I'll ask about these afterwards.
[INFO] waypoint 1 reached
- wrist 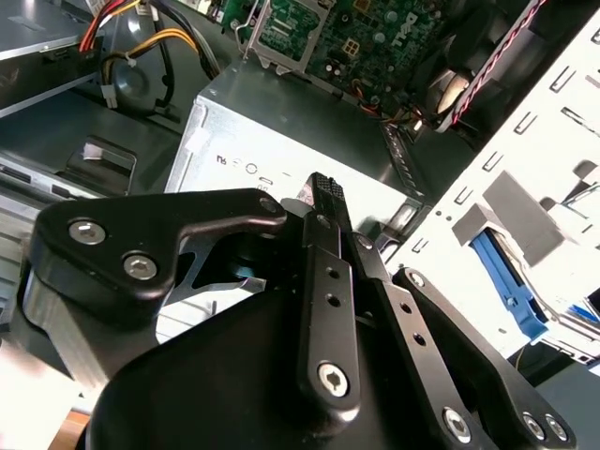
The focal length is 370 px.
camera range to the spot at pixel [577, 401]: 168.0 cm
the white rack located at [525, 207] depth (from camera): 29.5 cm
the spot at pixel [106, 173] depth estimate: 21.7 cm
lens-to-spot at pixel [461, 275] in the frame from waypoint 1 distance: 45.1 cm
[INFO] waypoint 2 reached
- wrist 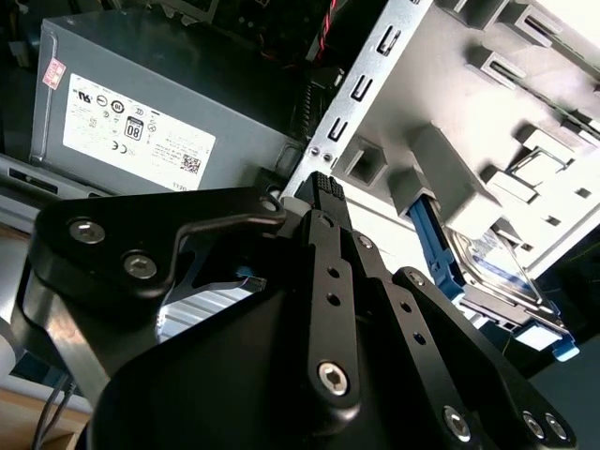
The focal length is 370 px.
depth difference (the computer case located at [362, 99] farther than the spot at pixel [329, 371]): 10.5 cm
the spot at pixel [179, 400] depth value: 5.7 cm
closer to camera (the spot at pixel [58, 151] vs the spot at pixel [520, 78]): The spot at pixel [58, 151]
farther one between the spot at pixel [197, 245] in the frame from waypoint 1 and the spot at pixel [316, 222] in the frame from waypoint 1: The spot at pixel [316, 222] in the frame from waypoint 1
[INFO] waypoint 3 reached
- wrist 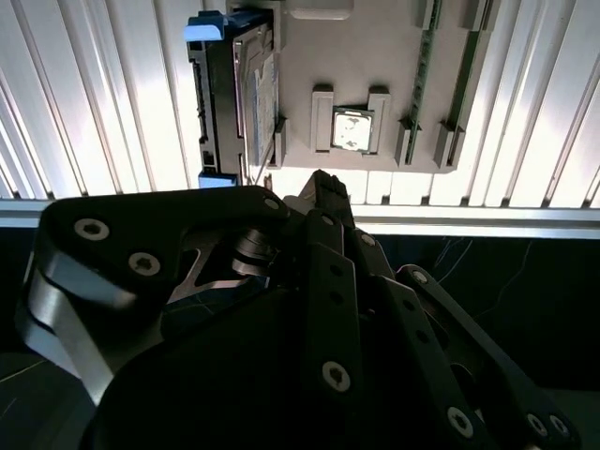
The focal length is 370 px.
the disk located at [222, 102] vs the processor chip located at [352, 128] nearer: The disk
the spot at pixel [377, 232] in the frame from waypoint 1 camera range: 22.1 cm
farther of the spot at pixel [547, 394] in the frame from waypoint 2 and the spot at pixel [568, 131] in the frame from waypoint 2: The spot at pixel [547, 394] in the frame from waypoint 2
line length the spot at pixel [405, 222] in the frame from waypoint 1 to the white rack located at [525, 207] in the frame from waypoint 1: 14.0 cm
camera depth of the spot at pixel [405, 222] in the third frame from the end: 22.2 cm
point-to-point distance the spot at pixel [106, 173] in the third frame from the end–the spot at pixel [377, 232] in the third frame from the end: 16.4 cm
